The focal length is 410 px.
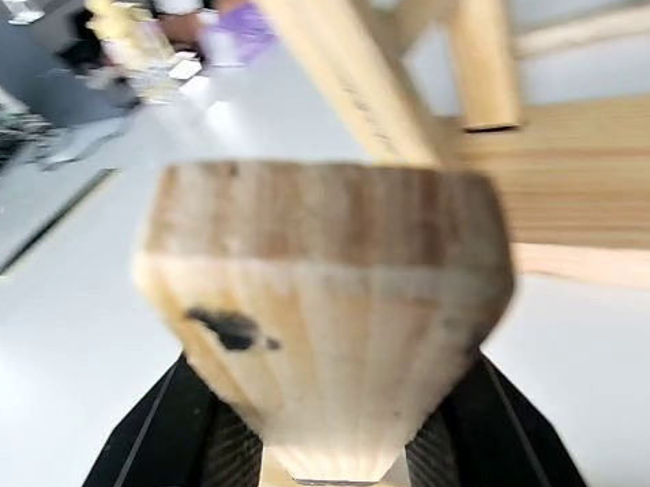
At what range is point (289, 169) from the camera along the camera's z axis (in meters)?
0.050

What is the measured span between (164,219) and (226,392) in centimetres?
2.7

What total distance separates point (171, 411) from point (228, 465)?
0.040ft

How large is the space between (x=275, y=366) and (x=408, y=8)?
22.4 cm

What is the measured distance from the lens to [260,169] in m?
0.049

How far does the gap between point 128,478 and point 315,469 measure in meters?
0.048

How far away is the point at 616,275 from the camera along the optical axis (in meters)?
0.205

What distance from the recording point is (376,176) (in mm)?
49

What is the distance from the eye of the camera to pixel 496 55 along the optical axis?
0.268 m

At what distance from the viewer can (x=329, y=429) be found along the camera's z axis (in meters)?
0.066

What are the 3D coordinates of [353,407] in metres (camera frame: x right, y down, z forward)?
(0.004, 0.025, 0.060)

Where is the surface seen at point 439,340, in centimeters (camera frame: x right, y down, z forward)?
(1.4, 1.2, 5.0)

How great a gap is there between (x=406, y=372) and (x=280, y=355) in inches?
0.67

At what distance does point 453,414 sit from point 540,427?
0.013 m

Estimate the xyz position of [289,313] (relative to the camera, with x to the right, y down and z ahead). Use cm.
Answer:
(-0.4, 0.8, 4.9)

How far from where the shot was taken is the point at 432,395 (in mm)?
58

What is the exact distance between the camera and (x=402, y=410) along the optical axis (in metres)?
0.061

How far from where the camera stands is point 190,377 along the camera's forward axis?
64 millimetres
